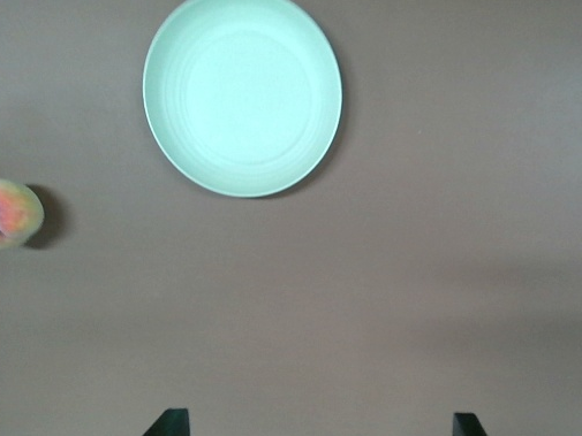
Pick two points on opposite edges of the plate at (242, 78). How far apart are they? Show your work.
Real size ≈ 22.6 cm
Opposite edges: (143, 91), (341, 91)
Apparent size = 341 − 143 = 198 px
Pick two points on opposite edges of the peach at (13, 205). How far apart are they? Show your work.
Real size ≈ 7.5 cm
Opposite edges: (13, 182), (13, 246)
Apparent size = 246 − 182 = 64 px
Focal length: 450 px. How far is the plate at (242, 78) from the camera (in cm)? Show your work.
Distance = focal length × real size ÷ apparent size = 450 × 22.6 ÷ 198 = 51.4 cm
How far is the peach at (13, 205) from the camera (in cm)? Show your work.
Distance = focal length × real size ÷ apparent size = 450 × 7.5 ÷ 64 = 52.7 cm
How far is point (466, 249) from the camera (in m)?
0.560
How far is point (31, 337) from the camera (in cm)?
59.5
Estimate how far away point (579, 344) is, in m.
0.581
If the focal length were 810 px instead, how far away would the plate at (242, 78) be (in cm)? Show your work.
Distance = focal length × real size ÷ apparent size = 810 × 22.6 ÷ 198 = 92.5 cm
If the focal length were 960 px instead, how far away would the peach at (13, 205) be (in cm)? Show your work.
Distance = focal length × real size ÷ apparent size = 960 × 7.5 ÷ 64 = 112.5 cm
